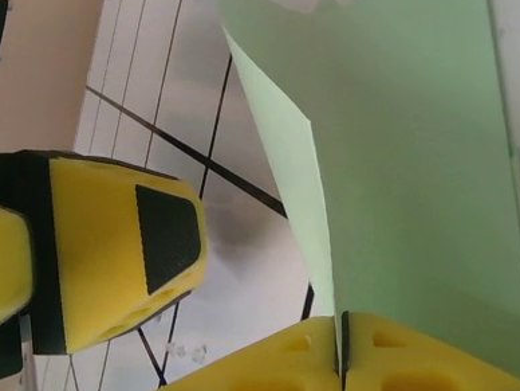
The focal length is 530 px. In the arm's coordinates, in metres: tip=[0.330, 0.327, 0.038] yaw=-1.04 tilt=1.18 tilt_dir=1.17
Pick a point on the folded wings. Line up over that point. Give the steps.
Folded wings: pixel (420, 171)
Going straight down, the gripper lands at: (437, 345)
Error right in the image ≈ -0.001 m
Error up in the image ≈ 0.036 m
Image right, in the arm's axes = (cos(yaw), sin(yaw)) = (cos(-1.04), sin(-1.04)) = (0.506, -0.862)
Image up, in the arm's axes = (-sin(yaw), cos(yaw)) = (0.862, 0.506)
Move = error right × image right + error up × image up = -0.001 × (0.506, -0.862) + 0.036 × (0.862, 0.506) = (0.031, 0.019) m
Target = tip + move = (0.330, 0.327) + (0.031, 0.019) = (0.361, 0.346) m
Length of the move = √(0.031² + 0.019²) = 0.036 m
Lined up already (within 0.02 m)? 0.036 ≥ 0.02, so no
